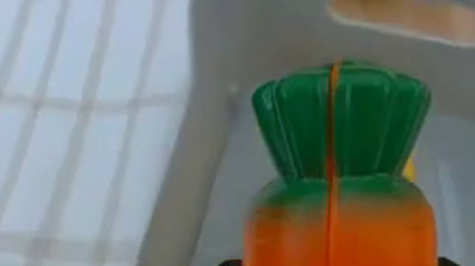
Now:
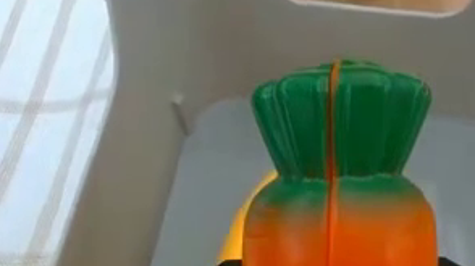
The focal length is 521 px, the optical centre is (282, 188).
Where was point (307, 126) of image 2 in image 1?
moved
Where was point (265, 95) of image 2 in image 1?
on the gripper
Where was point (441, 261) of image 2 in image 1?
on the gripper
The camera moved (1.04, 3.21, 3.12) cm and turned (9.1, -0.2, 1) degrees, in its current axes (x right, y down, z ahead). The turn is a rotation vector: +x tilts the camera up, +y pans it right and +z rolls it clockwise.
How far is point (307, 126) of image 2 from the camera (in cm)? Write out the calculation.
Same point in image 1: it moved, so can't triangulate
Estimated depth ≈ 9.9 cm
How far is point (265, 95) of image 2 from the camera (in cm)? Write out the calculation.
Same point in image 1: it moves with the camera, so can't triangulate
Estimated depth ≈ 10.6 cm
